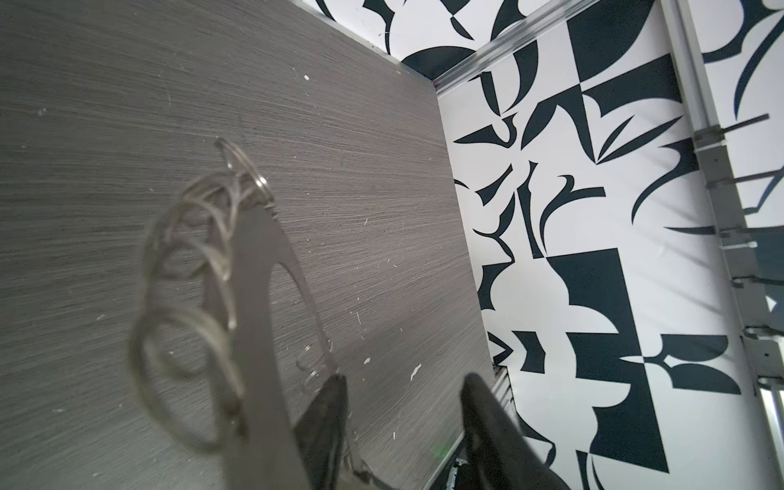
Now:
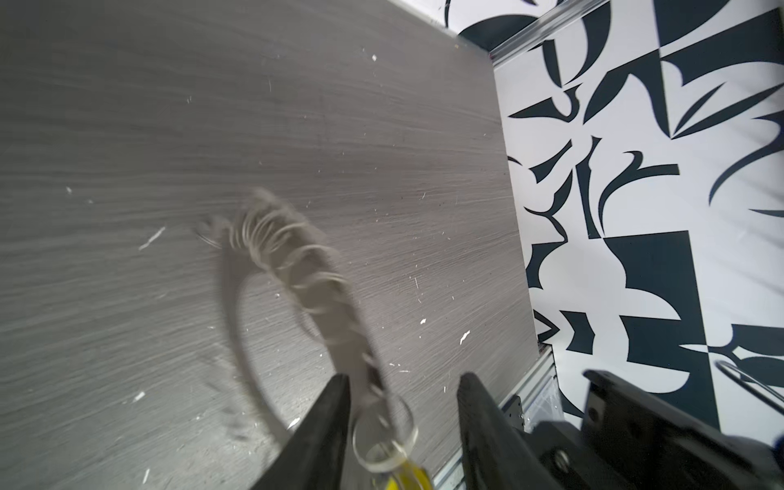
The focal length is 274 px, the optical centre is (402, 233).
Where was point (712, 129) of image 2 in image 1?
[628, 156]
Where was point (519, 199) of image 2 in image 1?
[468, 221]
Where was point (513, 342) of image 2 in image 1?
[468, 370]
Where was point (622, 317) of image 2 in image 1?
[568, 334]
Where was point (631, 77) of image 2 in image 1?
[559, 108]
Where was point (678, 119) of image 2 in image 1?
[600, 146]
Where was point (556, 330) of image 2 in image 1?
[510, 351]
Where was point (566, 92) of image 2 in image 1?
[504, 120]
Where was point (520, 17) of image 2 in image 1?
[458, 49]
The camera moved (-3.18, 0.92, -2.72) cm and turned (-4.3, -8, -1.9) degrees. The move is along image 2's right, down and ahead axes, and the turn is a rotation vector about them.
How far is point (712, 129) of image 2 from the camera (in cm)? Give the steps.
In image 1: (628, 156)
Lens distortion: small
Without the rotation = (628, 156) rotated by (4.3, 8, 1.9) degrees = (712, 130)
Parallax in y = 130 - 129 = 1 px, too small to triangulate
Depth ≈ 48.5 cm
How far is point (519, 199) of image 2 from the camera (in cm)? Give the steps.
In image 1: (468, 221)
Lens distortion: small
Without the rotation = (468, 221) rotated by (4.3, 8, 1.9) degrees = (511, 202)
Parallax in x = 511 - 519 = -8 px, too small to triangulate
Depth ≈ 74.6 cm
